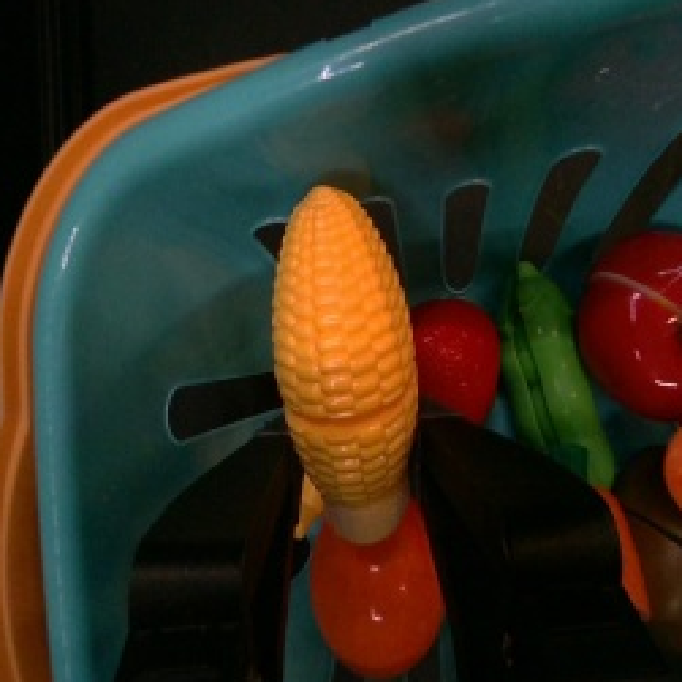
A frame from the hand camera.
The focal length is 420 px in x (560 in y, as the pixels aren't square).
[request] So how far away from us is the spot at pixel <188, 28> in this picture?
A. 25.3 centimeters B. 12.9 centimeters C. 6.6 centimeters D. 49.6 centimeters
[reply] A. 25.3 centimeters
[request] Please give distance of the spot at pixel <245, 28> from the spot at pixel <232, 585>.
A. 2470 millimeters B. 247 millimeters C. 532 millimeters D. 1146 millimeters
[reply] B. 247 millimeters
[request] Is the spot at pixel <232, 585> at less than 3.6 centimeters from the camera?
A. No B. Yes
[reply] A. No
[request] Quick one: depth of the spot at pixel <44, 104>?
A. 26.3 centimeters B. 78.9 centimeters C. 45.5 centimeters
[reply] A. 26.3 centimeters
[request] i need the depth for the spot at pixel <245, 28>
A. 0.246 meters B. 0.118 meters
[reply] A. 0.246 meters
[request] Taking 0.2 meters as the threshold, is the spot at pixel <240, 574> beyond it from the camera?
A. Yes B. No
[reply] B. No
